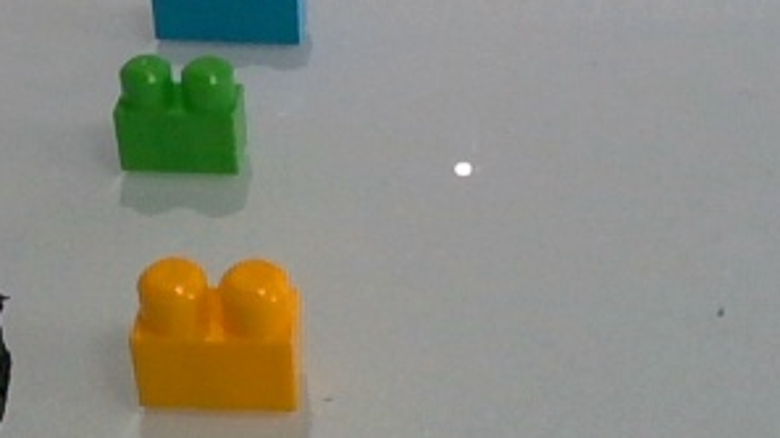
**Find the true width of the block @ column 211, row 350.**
From the image, the width of the block @ column 211, row 350 is estimated at 6.5 cm.

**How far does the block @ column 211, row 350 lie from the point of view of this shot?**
The z-distance from the camera to the block @ column 211, row 350 is 40.4 cm.

